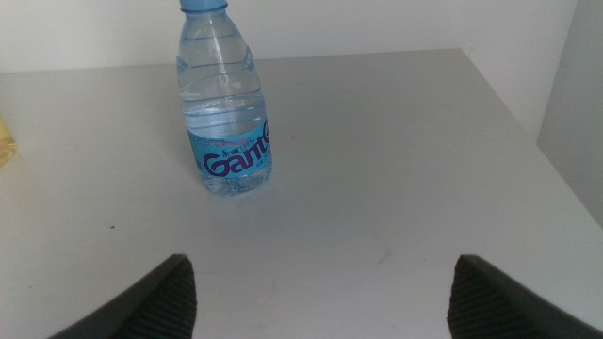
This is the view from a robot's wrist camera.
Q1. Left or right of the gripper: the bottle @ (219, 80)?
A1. Left

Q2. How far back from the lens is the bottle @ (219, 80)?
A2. 314 millimeters

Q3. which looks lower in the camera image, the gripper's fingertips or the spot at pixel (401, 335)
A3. The spot at pixel (401, 335)

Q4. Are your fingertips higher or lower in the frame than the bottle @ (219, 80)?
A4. Lower

